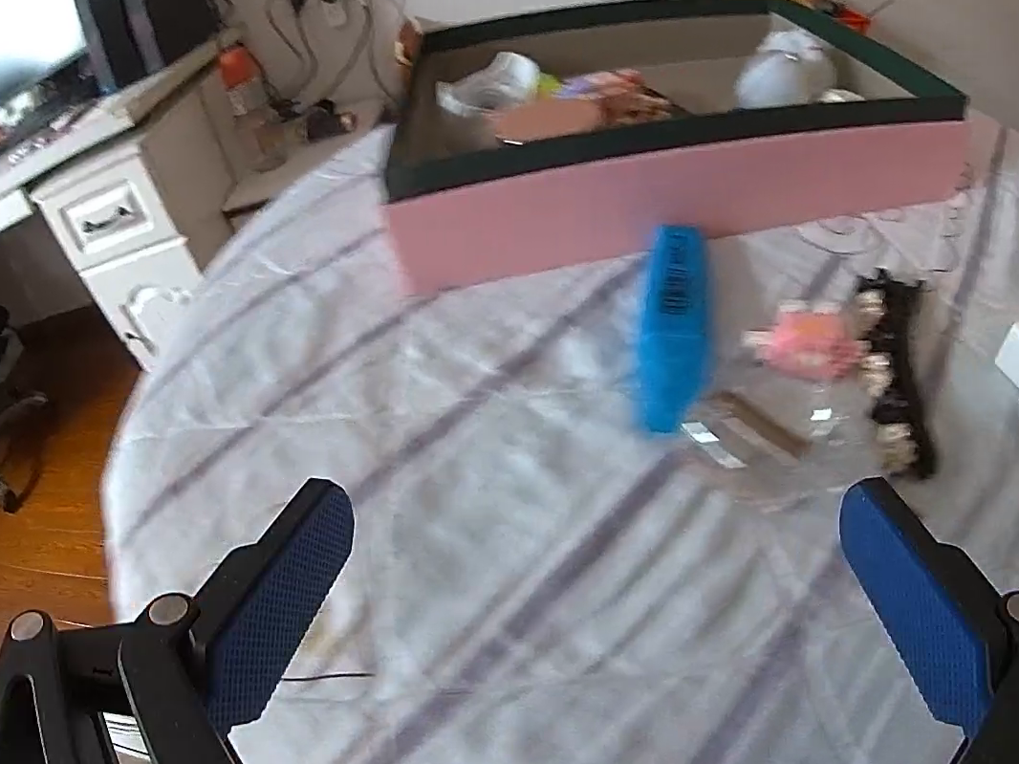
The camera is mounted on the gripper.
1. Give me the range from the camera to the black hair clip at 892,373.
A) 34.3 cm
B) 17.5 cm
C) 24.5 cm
B)
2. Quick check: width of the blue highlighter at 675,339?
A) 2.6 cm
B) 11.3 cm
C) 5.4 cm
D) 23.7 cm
A)
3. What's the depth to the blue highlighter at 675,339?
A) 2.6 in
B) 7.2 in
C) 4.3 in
B)
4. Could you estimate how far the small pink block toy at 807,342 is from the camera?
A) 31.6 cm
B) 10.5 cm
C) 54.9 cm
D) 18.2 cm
D)
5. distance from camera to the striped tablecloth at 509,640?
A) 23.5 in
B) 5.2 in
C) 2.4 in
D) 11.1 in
B)
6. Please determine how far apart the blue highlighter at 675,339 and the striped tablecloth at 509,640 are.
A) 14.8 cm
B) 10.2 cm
B)
